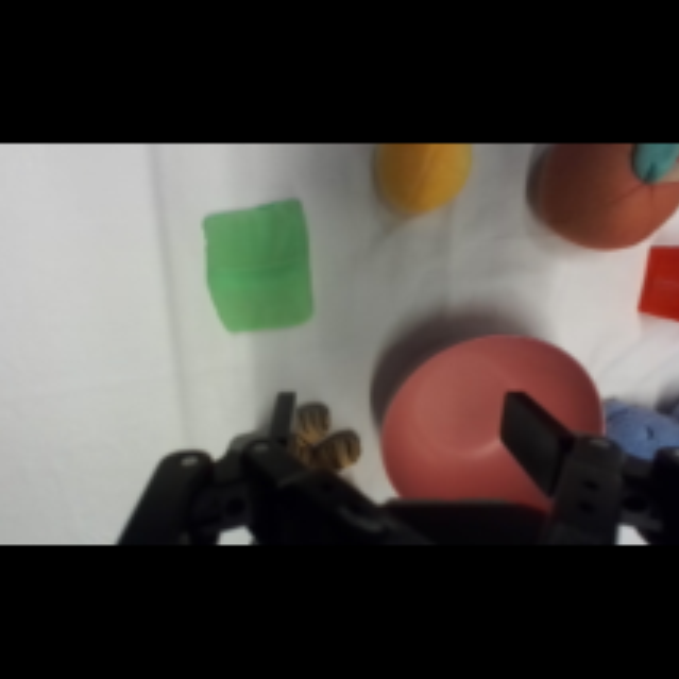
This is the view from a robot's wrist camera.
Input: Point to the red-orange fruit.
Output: (604, 196)
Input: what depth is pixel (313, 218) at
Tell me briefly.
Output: It's roughly 31.6 cm from the lens.
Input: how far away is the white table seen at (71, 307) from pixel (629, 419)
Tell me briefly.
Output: Approximately 49.7 cm.
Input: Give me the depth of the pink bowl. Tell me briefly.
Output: I'd estimate 36.4 cm.
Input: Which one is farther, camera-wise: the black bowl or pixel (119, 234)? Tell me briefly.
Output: The camera can't see the black bowl from here.
